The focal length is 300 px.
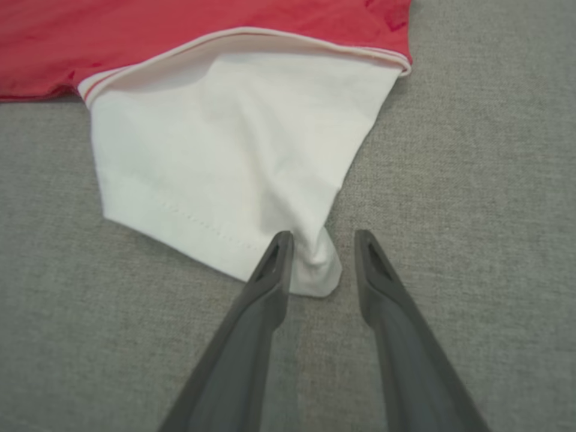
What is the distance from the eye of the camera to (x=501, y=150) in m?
0.111

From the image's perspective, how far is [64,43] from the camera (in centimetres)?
19.5

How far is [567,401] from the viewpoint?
75mm

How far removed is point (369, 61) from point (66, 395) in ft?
0.565

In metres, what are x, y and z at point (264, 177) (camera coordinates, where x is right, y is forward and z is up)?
(-0.009, 0.111, 0.014)

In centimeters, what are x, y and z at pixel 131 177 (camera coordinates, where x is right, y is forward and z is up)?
(-5.8, 11.4, 1.4)

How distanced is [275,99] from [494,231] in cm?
10.2

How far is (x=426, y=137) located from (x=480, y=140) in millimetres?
22

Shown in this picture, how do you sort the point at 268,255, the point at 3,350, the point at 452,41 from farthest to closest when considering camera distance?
1. the point at 452,41
2. the point at 3,350
3. the point at 268,255

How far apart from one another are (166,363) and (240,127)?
0.091m

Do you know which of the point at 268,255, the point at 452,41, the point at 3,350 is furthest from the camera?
the point at 452,41

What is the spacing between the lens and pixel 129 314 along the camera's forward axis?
109 millimetres

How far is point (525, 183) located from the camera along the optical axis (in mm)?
103

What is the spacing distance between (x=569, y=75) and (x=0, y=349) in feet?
0.888

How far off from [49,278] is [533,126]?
0.680 feet

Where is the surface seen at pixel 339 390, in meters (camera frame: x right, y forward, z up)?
(0.015, 0.087, -0.053)

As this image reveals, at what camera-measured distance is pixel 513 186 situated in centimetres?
10.4

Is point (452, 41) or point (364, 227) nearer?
point (364, 227)

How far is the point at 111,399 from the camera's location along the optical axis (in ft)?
0.325

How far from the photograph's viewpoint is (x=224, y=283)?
0.109 m

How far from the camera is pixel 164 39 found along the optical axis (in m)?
0.175

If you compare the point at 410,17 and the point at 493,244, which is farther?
the point at 410,17

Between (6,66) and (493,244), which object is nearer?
(493,244)
